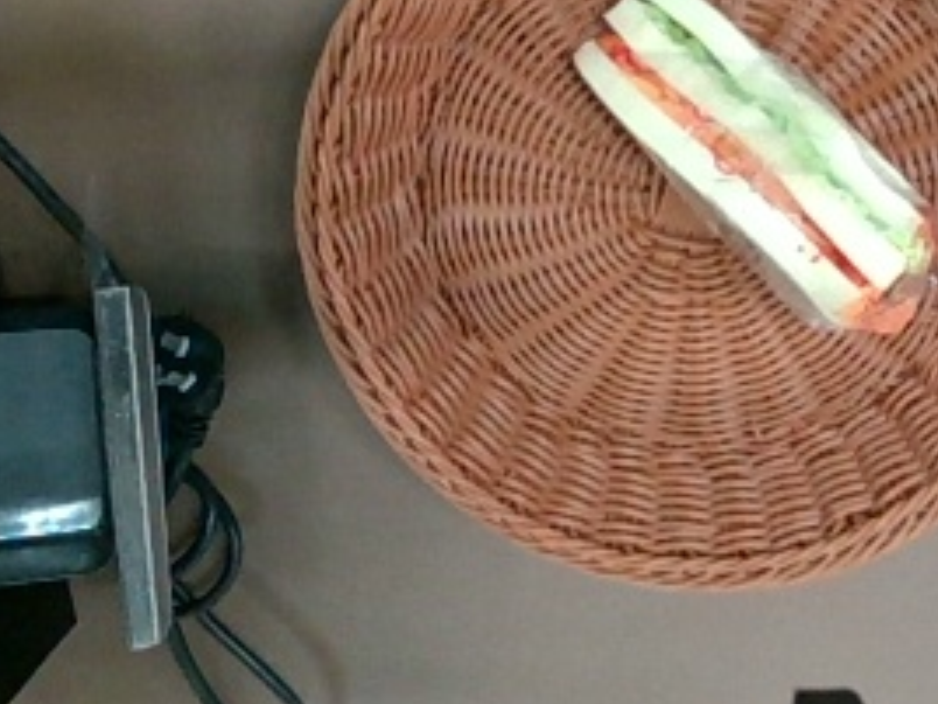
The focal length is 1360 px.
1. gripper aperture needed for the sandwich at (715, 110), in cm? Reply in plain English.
4.9 cm wide.
